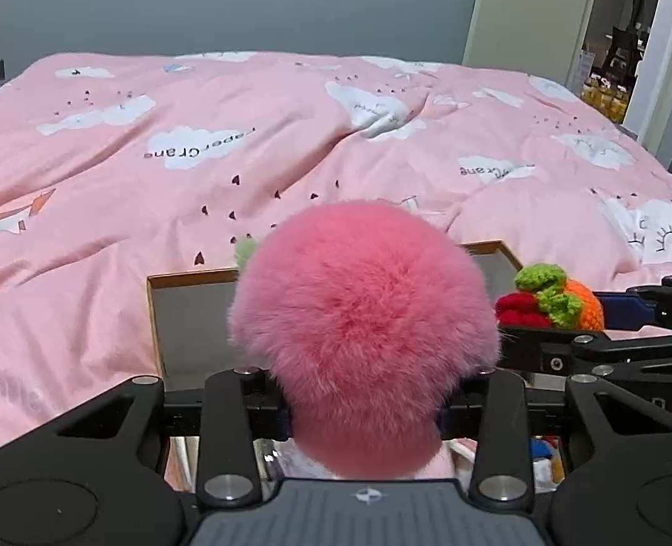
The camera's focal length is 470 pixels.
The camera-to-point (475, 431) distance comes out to 100 millimeters.
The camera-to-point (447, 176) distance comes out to 734 millimeters.
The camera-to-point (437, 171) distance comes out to 746 millimeters.
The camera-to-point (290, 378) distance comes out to 105 millimeters.
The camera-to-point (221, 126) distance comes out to 690 millimeters.
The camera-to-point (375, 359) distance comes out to 101 millimeters.
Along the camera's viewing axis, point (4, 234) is 408 millimeters out.
